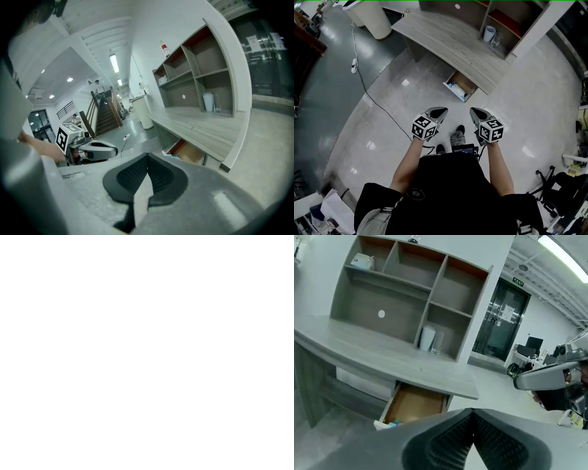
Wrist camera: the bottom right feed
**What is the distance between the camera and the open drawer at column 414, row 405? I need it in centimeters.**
47.7 centimetres.

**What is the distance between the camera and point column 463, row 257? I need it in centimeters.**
65.4 centimetres.

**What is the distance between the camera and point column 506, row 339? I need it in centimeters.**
331.4 centimetres.

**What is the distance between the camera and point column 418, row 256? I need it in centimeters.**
67.8 centimetres.

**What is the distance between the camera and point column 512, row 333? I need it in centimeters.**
325.0 centimetres.

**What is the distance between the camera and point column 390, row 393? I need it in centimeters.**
47.0 centimetres.

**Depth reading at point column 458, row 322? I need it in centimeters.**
76.5 centimetres.

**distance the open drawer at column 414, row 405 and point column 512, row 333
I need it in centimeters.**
368.0 centimetres.

